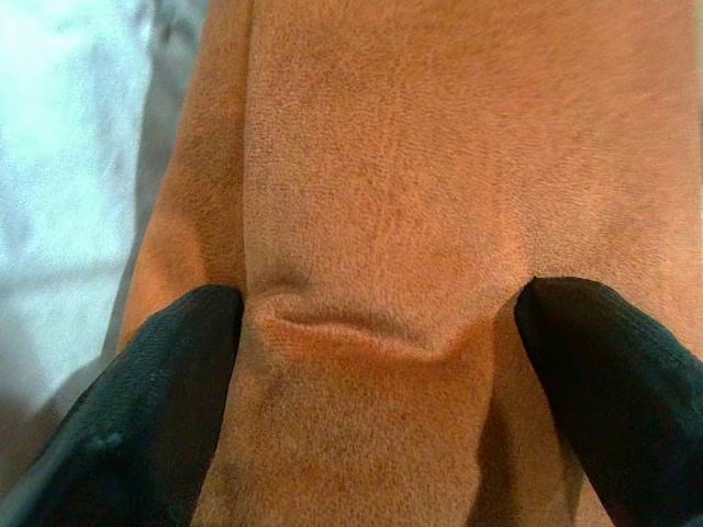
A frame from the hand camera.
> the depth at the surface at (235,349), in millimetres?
Around 89 millimetres.
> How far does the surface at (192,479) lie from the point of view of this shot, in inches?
2.9 inches.
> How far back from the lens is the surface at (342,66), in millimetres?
Estimated at 85 millimetres.
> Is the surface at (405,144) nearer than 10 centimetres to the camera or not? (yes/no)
Yes
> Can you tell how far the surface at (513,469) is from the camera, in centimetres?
Estimated at 8.3 centimetres.
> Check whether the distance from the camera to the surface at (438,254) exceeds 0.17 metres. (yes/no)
No
